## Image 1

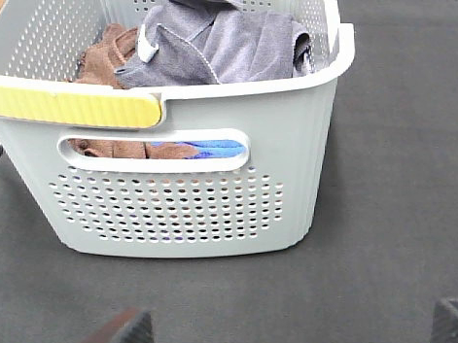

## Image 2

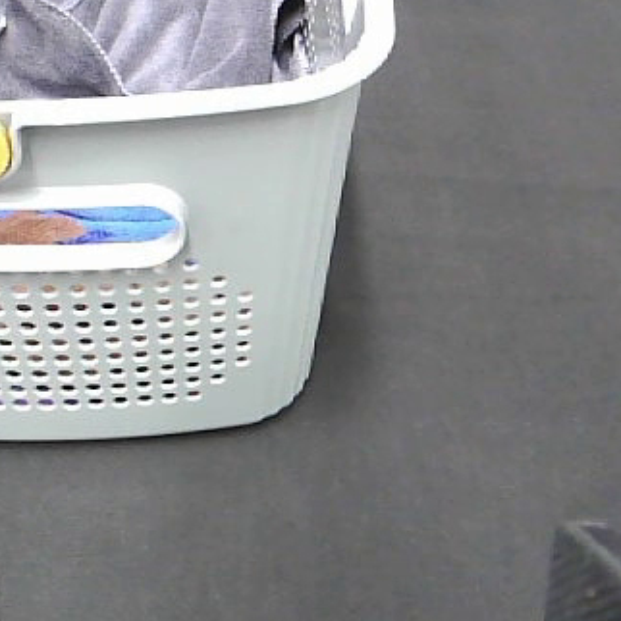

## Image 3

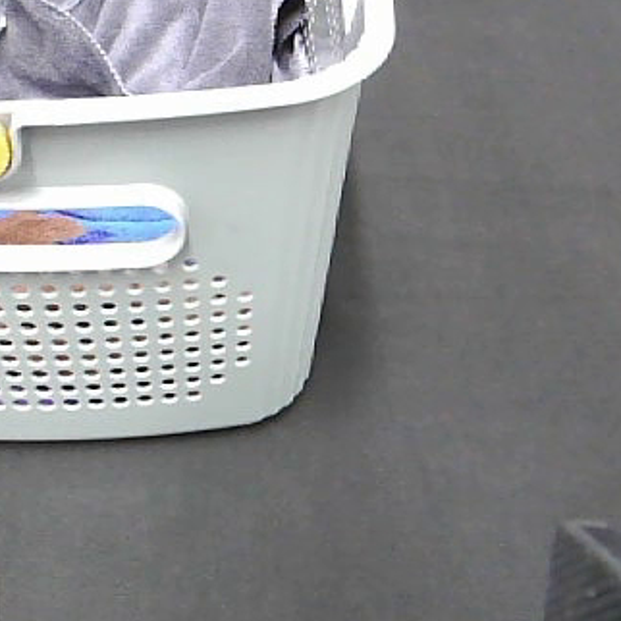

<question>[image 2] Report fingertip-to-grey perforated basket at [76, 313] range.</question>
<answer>about 10.1 inches</answer>
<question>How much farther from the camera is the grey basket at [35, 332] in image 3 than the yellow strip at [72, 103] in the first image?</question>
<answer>3.6 inches</answer>
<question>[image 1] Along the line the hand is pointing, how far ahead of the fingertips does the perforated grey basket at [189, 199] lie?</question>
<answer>about 9.7 inches</answer>
